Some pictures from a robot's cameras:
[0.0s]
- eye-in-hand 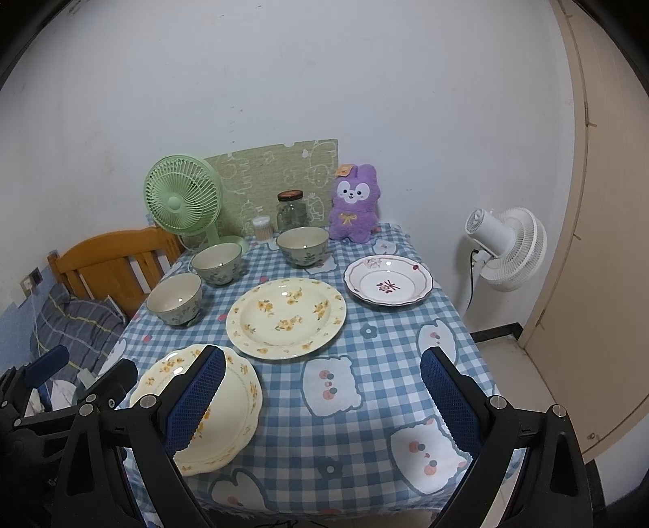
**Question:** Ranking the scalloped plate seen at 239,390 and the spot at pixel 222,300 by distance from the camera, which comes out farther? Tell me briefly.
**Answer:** the spot at pixel 222,300

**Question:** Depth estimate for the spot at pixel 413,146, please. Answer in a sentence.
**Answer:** The spot at pixel 413,146 sits about 0.647 m away.

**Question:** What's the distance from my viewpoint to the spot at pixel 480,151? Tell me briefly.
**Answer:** Around 0.641 m.

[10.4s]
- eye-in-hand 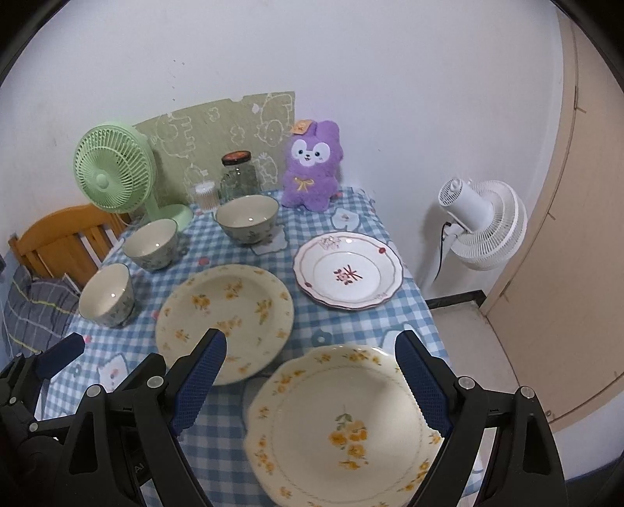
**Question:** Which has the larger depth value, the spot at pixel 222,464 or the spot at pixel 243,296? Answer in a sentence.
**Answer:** I'd go with the spot at pixel 243,296.

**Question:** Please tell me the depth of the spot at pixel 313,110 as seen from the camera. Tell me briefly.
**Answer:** 0.502 m.

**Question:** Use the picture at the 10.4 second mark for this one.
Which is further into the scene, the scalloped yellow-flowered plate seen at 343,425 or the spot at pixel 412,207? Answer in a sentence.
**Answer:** The more distant is the spot at pixel 412,207.

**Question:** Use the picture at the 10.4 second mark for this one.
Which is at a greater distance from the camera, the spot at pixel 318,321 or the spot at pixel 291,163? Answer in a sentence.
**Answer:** The more distant is the spot at pixel 291,163.

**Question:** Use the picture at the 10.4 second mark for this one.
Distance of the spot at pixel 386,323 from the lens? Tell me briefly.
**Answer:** Depth: 0.333 m.

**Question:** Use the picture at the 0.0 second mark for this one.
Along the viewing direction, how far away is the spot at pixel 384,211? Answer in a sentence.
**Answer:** I'd estimate 0.766 m.

